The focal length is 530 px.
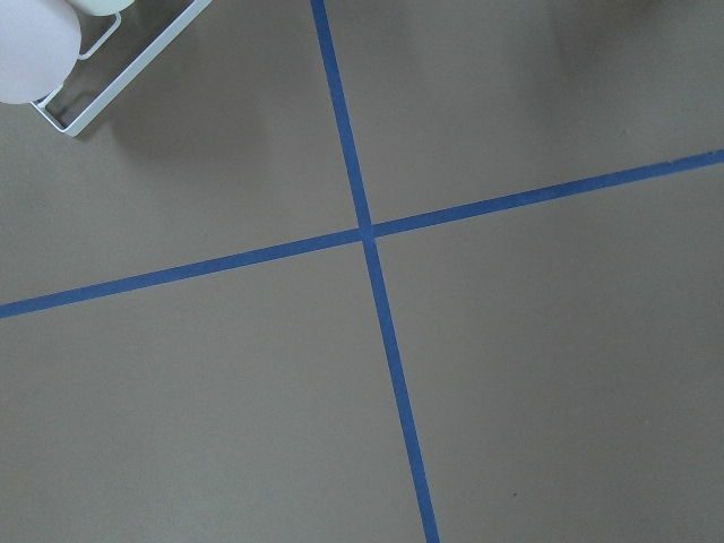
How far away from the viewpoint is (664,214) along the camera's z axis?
0.395 meters

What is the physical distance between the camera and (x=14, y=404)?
1.334 feet

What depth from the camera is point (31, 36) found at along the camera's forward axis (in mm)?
296

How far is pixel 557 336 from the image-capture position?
397 mm

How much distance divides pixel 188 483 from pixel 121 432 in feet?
0.212

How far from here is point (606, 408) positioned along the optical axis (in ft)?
1.304

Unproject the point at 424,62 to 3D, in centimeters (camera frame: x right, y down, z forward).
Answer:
(4.7, -16.0, 39.7)

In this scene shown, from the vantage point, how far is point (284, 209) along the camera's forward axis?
400 millimetres

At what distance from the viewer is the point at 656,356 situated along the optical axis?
15.60 inches

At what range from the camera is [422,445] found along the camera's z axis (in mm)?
401

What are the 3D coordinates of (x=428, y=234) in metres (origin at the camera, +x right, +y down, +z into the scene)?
(0.050, -0.030, 0.398)

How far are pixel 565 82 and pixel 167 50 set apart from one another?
301mm

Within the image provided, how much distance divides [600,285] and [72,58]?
0.387 metres

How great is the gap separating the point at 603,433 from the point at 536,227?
16.4 centimetres

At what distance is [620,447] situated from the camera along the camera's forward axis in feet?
1.305

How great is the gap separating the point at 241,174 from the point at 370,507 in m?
0.272

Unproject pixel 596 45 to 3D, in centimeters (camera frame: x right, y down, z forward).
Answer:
(17.6, -17.2, 39.4)

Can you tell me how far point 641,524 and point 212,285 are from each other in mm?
375
